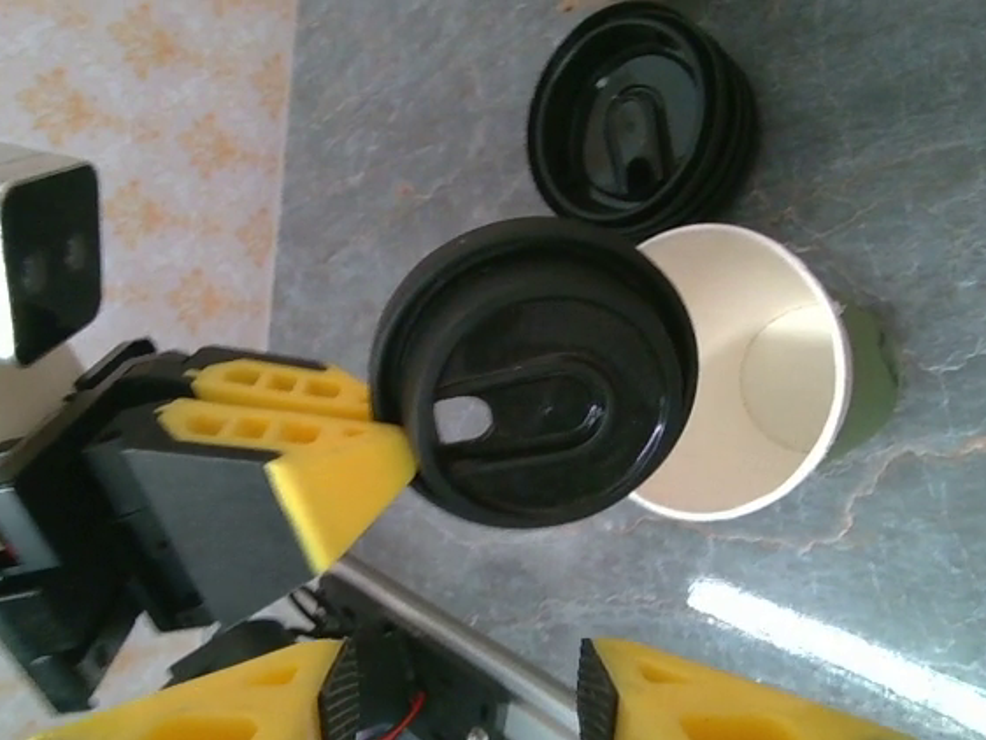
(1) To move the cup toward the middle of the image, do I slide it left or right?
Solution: left
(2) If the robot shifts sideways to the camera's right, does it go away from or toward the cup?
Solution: toward
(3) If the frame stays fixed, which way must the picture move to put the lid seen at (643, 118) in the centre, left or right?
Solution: left
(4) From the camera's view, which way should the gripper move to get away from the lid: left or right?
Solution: left
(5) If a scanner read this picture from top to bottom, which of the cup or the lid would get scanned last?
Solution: the cup
